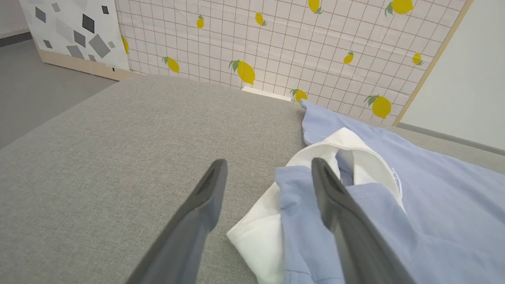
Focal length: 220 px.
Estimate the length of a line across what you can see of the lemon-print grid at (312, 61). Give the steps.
Real size ≈ 126.7 cm
Opposite edges: (129, 61), (431, 61)
Size in the image = 431 - 129 = 302 px
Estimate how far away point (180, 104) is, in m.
0.36
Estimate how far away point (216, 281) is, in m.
0.17
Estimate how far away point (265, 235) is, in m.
0.18
